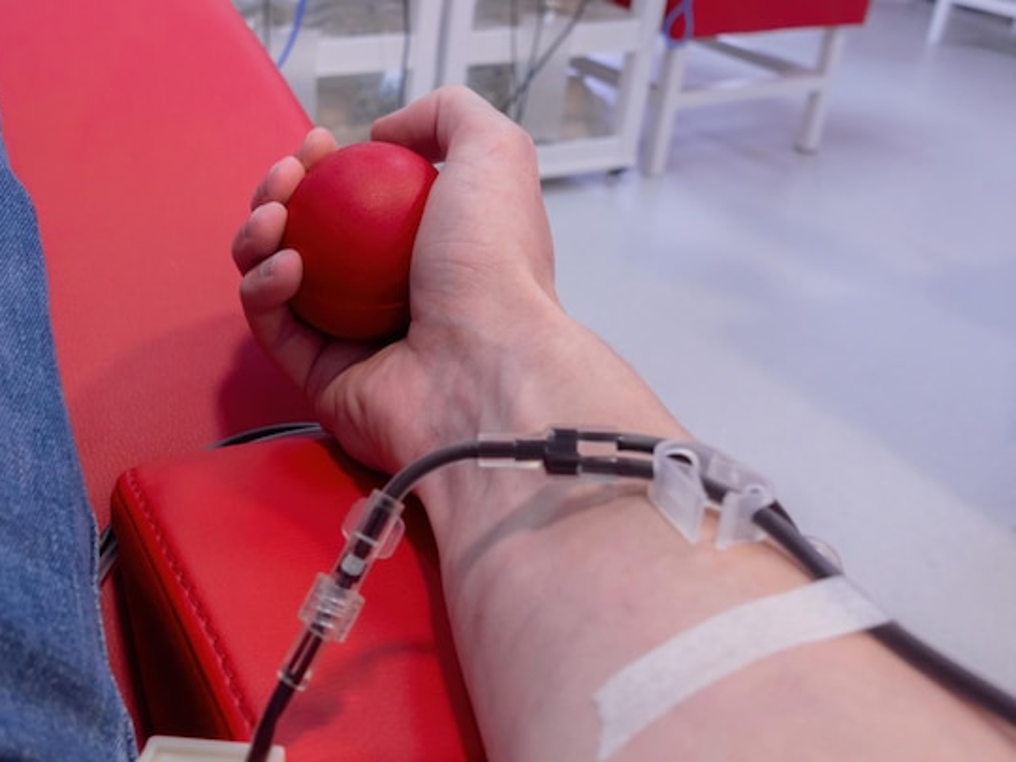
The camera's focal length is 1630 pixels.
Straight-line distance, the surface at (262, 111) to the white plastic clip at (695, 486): 0.338 metres.
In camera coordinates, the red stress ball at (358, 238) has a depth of 0.535 metres.
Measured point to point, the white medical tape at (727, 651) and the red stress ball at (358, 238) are 0.207 metres apart.
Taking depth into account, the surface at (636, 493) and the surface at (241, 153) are 0.295 metres apart.
